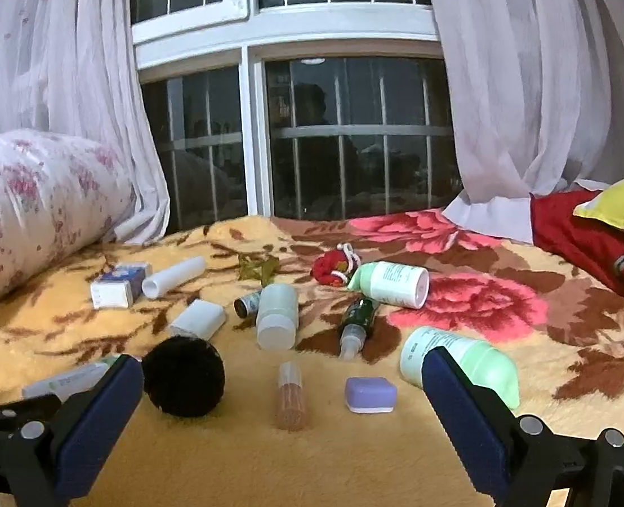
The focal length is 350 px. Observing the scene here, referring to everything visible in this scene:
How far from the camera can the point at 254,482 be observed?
14.4cm

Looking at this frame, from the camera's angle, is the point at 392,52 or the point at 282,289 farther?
the point at 392,52

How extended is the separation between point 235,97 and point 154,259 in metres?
0.463

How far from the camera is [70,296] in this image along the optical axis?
0.399 metres

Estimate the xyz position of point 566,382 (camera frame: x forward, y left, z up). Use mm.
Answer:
(194, -193, -94)

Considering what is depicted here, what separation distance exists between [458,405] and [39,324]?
458 millimetres

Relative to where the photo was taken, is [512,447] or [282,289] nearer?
[512,447]

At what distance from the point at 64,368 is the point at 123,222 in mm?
553

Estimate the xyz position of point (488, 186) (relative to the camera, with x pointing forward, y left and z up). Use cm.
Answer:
(60.1, -34.3, 12.9)

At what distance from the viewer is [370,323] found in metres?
0.330

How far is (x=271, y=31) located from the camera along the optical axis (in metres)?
0.591

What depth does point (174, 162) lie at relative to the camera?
2.785 ft

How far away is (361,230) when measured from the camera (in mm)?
690

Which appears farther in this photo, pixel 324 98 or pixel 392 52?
pixel 324 98

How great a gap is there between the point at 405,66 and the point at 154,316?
2.526ft

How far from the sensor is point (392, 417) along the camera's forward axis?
0.643 feet

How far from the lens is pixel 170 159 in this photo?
2.778 feet

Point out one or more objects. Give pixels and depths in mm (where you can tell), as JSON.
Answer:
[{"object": "green-capped bottle", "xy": [464, 361]}, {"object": "purple block", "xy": [371, 394], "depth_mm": 206}, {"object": "window", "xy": [308, 139]}, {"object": "small peach bottle", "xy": [292, 396], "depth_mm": 212}]
